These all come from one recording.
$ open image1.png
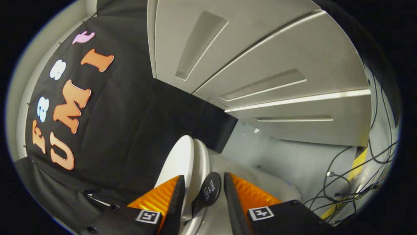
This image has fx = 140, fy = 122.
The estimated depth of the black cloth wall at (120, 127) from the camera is 81.1cm.
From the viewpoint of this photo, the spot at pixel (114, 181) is 80.4cm away.
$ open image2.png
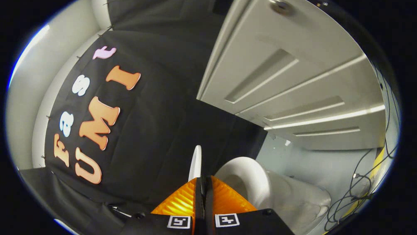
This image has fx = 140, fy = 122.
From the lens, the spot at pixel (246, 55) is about 14.1cm away.
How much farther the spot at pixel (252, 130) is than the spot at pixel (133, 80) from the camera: 16.1cm.
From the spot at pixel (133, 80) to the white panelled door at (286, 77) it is 107.5cm.
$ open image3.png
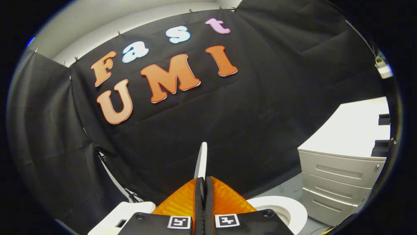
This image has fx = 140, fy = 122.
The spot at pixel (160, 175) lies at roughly 96.0cm from the camera.
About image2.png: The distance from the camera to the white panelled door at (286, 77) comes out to 14.8cm.
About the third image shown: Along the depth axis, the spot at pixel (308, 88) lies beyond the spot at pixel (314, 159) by 59.8cm.
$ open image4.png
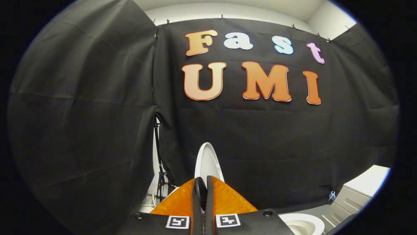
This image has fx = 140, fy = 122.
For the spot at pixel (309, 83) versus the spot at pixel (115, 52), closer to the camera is the spot at pixel (115, 52).
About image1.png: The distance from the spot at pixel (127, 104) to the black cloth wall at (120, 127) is 18.7cm.
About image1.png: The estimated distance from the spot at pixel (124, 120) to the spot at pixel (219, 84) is 83.6cm.
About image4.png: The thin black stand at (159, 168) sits 109.3cm from the camera.
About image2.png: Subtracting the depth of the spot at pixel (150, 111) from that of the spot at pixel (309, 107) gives -73.3cm.
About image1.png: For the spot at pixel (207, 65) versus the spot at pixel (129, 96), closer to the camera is the spot at pixel (207, 65).
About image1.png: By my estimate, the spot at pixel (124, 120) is 82.0cm from the camera.
